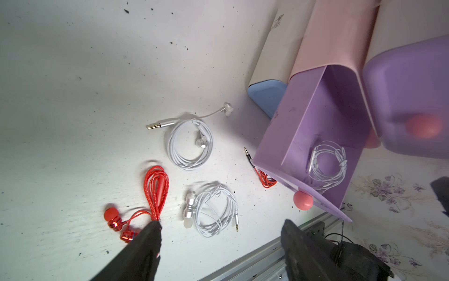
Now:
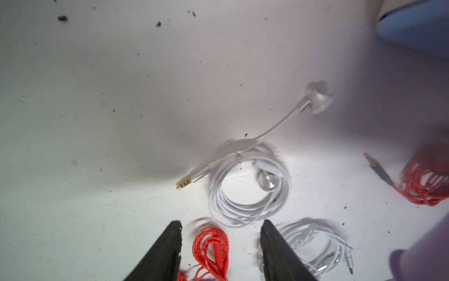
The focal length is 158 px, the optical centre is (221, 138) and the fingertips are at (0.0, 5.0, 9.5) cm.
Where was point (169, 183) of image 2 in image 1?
[142, 124]
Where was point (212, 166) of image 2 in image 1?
[174, 121]
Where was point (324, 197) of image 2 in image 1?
[226, 168]
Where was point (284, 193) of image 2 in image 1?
[208, 156]
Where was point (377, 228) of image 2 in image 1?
[249, 200]
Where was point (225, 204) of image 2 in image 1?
[174, 152]
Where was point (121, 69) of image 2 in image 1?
[144, 47]
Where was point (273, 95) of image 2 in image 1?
[211, 99]
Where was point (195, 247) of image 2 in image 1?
[146, 179]
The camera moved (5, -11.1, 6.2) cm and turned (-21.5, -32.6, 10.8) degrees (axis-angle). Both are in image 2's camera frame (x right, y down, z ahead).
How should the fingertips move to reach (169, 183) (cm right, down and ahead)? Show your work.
In image 1: (142, 124)
Lens distortion: small
Corrected for the turn = (142, 124) rotated by (21.5, 32.6, -10.8) degrees = (229, 70)
Disparity in y = 70 - 183 = -113 px
Pixels from centre = 70 - 138 = -68 px
Depth = (focal length · move down - pixels from centre · move ahead) / disparity = (158 · (-11.1) - (-68) · 6.2) / (-113) = (-1753.8 - (-421.6)) / (-113) = -1332.2 / (-113) = 11.8 cm
Right of the camera ≈ -3.9 cm
Down from the camera ≈ 3.1 cm
From the fingertips = (right, down, depth) - fingertips = (-3.9, 3.1, 11.8) - (0.0, 5.0, 9.5) = (-3.9, -1.9, 2.3) cm
Would closing now pinch that exact spot? no
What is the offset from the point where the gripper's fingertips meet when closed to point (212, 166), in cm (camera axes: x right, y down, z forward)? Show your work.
In image 1: (174, 121)
Lens distortion: small
Corrected for the turn = (174, 121) rotated by (21.5, 32.6, -10.8) degrees = (258, 56)
Disparity in y = 56 - 166 = -110 px
Pixels from centre = 56 - 138 = -82 px
Depth = (focal length · move down - pixels from centre · move ahead) / disparity = (158 · (-11.1) - (-82) · 6.2) / (-110) = (-1753.8 - (-508.4)) / (-110) = -1245.4 / (-110) = 11.3 cm
Right of the camera = (x - centre x) · depth / focal length = (212 - 221) · 11.3 / 158 = -0.6 cm
Down from the camera = (y - centre y) · depth / focal length = (166 - 138) · 11.3 / 158 = 2.0 cm
From the fingertips = (right, down, depth) - fingertips = (-0.6, 2.0, 11.3) - (0.0, 5.0, 9.5) = (-0.6, -3.0, 1.8) cm
Would closing now pinch that exact spot? no
